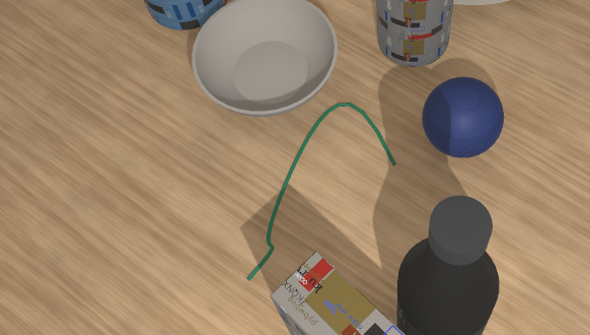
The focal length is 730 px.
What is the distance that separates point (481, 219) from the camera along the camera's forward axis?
1.135ft

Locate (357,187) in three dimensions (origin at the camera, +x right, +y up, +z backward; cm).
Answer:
(5.3, -1.7, -61.4)

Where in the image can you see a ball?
(462, 117)

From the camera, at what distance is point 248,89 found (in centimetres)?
66.5

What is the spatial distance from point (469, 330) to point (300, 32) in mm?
350

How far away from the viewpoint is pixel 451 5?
0.605 meters

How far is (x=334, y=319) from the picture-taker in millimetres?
417

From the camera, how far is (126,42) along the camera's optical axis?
2.330ft

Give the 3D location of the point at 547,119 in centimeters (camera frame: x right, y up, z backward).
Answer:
(21.9, 4.2, -62.0)

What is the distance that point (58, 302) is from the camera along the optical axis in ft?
1.978

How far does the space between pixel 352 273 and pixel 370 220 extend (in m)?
0.047

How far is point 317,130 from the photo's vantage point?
0.643 m

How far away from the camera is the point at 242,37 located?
0.684 meters
